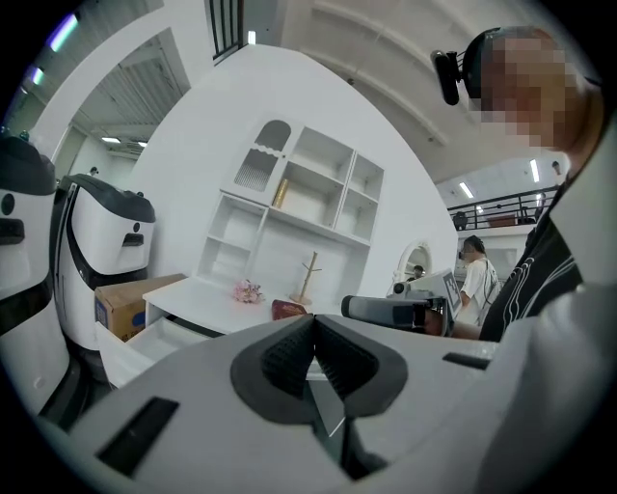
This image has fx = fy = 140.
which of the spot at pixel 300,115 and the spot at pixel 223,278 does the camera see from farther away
The spot at pixel 300,115
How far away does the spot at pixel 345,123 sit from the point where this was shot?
Approximately 1.220 m
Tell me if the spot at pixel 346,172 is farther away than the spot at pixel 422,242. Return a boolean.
False
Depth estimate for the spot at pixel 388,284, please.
Approximately 1.307 m
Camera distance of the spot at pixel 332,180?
Approximately 0.898 m
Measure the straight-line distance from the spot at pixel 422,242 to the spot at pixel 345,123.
Approximately 1.527 m
